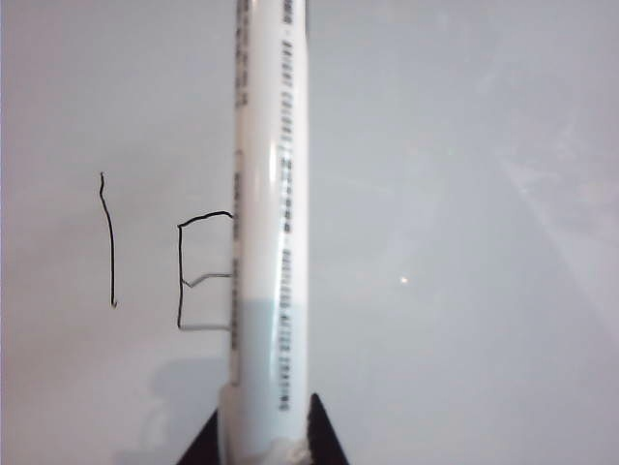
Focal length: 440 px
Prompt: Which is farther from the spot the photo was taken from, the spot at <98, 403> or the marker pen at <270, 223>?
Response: spot at <98, 403>

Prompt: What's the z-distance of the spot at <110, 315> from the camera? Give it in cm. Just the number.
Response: 39.6

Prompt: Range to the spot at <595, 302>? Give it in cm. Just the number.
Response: 29.8

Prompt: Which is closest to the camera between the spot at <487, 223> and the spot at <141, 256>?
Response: spot at <487, 223>

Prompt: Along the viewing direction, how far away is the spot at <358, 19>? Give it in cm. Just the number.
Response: 26.0

